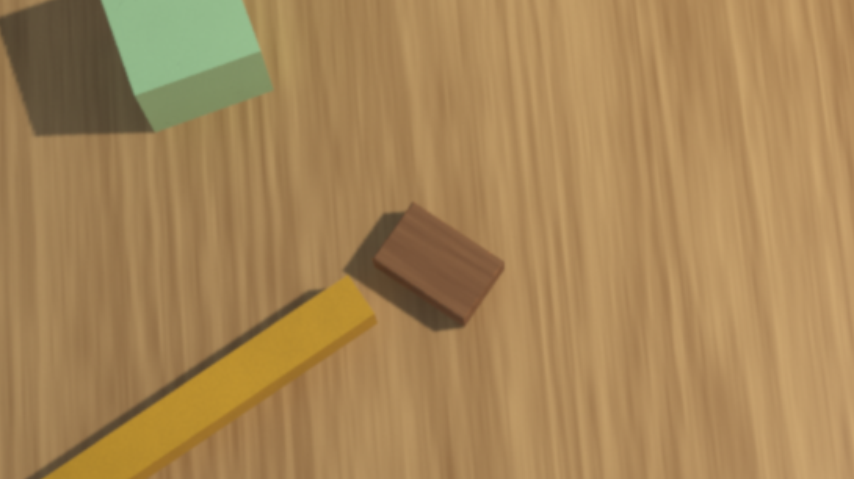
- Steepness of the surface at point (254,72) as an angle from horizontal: 90 deg
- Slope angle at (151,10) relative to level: 0 deg
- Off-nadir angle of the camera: 13 deg
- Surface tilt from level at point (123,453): 0 deg
